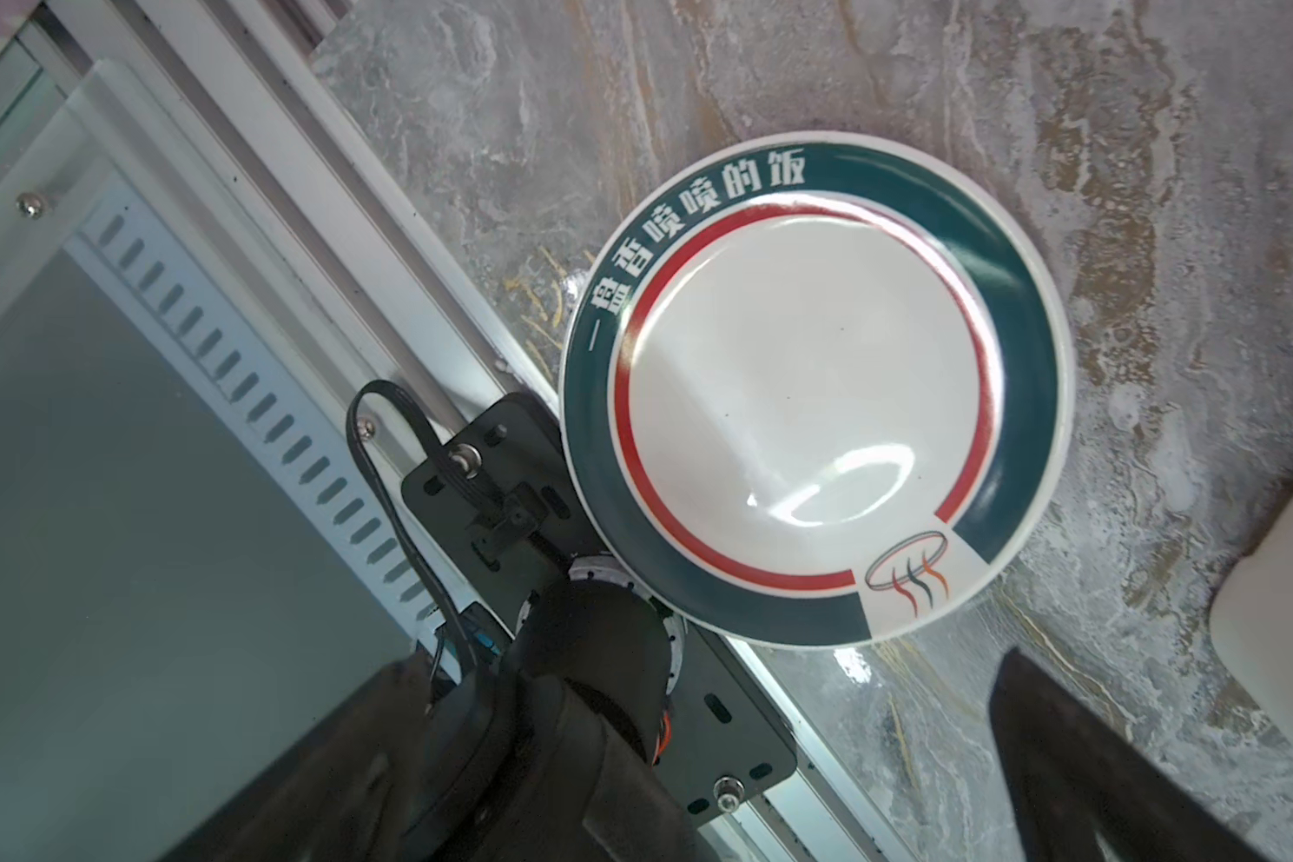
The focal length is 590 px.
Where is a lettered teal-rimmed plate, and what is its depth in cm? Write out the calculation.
Location: (821, 350)
Edge pixels: (817, 132), (817, 646)
Span in pixels = 646 - 132 = 514 px
Physical span ≈ 18.0 cm
Distance from the camera = focal length × physical span / span in pixels = 590 × 18.0 / 514 = 20.7 cm
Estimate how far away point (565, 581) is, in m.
0.227
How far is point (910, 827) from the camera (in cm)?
27.0
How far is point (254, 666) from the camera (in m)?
0.283
